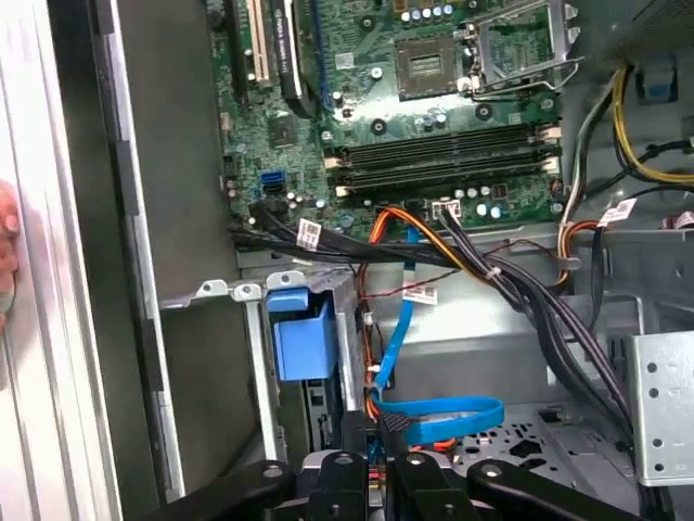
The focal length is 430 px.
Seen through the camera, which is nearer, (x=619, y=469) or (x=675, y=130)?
(x=619, y=469)

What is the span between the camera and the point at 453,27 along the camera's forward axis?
30.3cm

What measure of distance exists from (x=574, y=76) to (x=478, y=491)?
28.6 cm

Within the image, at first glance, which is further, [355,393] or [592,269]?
[592,269]

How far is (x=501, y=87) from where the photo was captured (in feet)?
0.98

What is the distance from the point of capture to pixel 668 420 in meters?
0.17

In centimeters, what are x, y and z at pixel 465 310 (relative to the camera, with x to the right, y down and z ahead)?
(9.4, 3.5, 33.3)

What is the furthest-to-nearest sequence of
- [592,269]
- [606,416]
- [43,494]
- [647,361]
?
[43,494] > [592,269] > [606,416] > [647,361]

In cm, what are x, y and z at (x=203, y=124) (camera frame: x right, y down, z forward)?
(-9.7, -9.7, 29.5)

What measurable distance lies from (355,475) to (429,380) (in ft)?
0.81

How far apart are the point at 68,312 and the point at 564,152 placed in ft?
1.40

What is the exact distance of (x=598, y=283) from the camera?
23.8 cm

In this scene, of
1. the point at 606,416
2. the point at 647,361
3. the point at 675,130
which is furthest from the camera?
the point at 675,130

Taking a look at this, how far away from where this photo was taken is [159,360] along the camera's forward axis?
186 mm

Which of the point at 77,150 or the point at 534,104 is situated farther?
the point at 534,104

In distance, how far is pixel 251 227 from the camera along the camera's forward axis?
326 millimetres

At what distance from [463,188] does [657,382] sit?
0.18 metres

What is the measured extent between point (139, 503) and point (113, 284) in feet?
0.31

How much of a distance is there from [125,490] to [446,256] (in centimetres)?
20.6

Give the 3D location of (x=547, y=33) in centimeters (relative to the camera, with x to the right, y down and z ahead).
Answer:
(14.0, -16.0, 29.3)

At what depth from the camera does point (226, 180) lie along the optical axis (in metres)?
0.32

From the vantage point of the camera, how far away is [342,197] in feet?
1.02

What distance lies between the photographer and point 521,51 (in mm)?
297
